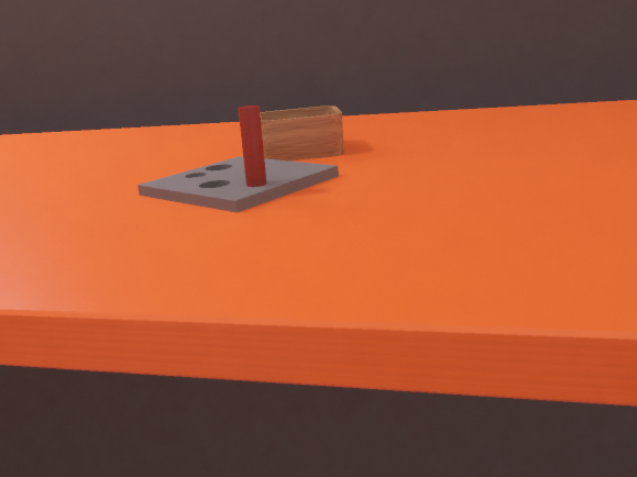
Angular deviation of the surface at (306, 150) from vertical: 0 deg
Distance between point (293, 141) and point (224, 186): 126 millimetres
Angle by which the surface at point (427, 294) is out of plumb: 90 deg
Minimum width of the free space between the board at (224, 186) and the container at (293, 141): 19 millimetres
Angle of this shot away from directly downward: 72 deg
